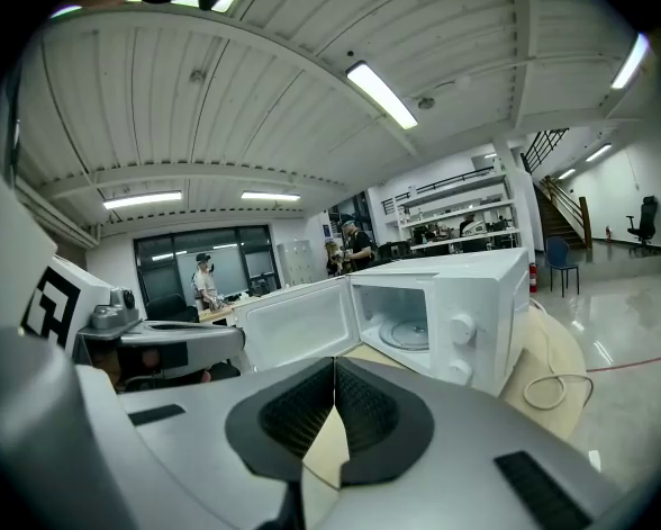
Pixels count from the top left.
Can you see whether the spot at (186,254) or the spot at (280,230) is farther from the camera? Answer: The spot at (280,230).
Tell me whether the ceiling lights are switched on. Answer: Yes, they're on.
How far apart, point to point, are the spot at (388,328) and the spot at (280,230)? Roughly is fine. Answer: 4.6m.
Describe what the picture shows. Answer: A wide-angle view over a gripper's dark textured fingers shows a white microwave with its door open on a table, in a large, bright room with people, shelves, chairs and a staircase in the background.
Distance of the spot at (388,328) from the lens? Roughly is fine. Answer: 0.5m.
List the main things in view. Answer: Gripper, microwave, round table, people, chairs, shelves, staircase, ceiling lights
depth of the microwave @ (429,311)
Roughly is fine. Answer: 0.3m.
